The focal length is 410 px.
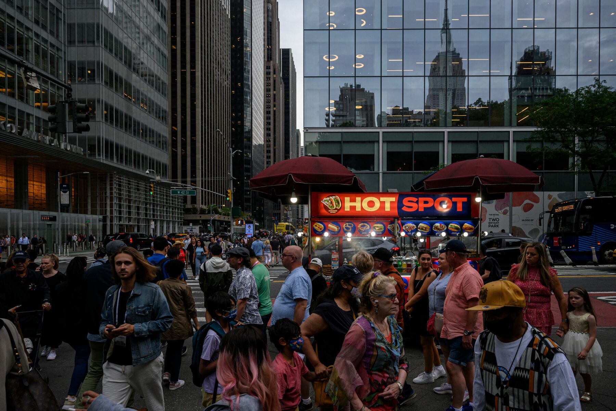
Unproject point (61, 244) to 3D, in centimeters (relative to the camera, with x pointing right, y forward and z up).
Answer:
(-2389, 3934, -373)

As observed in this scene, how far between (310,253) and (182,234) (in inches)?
1275

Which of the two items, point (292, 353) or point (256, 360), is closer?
point (256, 360)

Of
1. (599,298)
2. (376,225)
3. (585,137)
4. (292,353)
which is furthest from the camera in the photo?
(585,137)

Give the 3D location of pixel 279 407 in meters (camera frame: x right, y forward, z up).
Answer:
(-0.18, 2.48, -1.24)

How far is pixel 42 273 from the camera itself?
689 cm

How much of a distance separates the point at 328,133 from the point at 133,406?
28.6m

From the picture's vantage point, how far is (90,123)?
41906 millimetres

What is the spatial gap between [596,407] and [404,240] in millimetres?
6115

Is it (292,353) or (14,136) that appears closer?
(292,353)

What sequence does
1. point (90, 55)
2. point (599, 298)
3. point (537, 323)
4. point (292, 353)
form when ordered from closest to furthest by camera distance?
point (292, 353) → point (537, 323) → point (599, 298) → point (90, 55)

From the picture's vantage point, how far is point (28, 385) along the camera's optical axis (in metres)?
2.77

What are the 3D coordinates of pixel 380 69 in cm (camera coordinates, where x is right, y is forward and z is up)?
(571, 3183, 1068)

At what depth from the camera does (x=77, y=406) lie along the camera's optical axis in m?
4.33

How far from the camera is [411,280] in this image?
715 centimetres

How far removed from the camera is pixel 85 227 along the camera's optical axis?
1692 inches

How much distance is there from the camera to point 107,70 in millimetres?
43844

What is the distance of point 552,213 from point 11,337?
27.0m

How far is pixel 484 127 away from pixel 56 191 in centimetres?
4240

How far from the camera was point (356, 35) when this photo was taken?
105 ft

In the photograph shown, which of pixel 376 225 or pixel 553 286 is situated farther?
pixel 376 225

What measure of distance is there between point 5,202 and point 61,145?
23.3 feet

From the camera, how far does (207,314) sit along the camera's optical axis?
507 cm
